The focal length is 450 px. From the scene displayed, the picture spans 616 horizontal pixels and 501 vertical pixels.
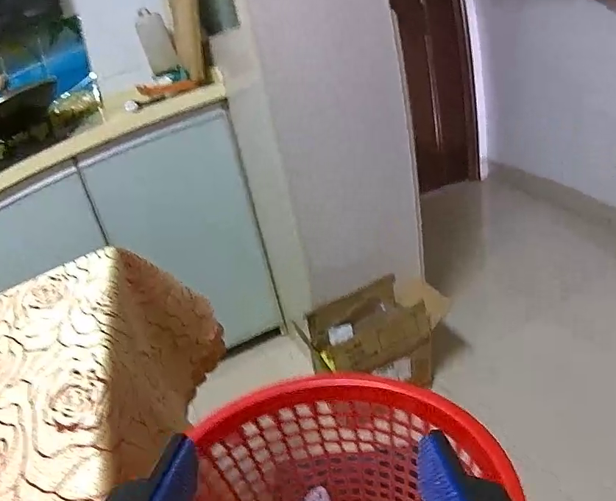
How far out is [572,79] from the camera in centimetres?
159.3

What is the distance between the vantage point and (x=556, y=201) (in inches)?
75.16

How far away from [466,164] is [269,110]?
1.674 meters

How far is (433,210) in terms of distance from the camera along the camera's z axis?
202.7cm

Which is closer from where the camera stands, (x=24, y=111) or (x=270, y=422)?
(x=270, y=422)

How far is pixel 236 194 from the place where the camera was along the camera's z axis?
116.6 centimetres

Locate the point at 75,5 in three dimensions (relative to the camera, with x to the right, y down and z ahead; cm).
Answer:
(-77.1, -87.3, 123.7)

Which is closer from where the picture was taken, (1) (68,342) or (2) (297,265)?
(1) (68,342)

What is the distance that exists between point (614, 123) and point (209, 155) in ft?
5.080

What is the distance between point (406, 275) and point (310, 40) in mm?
628

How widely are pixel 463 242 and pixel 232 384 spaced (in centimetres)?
104.9

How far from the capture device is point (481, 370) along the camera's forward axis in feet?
3.690

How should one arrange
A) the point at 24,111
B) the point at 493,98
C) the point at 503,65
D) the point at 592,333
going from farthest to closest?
the point at 493,98, the point at 503,65, the point at 592,333, the point at 24,111

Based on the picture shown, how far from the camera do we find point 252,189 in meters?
1.141

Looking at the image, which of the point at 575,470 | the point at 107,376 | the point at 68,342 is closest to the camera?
the point at 107,376

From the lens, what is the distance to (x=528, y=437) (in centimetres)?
90.5

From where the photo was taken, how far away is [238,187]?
1.159 meters

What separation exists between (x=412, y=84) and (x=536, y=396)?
1483 mm

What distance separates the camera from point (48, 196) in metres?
0.949

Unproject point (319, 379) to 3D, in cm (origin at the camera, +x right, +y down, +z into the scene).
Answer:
(0.7, 8.0, 27.5)

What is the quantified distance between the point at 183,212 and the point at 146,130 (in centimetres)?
23.3

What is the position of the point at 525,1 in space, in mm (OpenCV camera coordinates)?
(934, -1144, 1620)
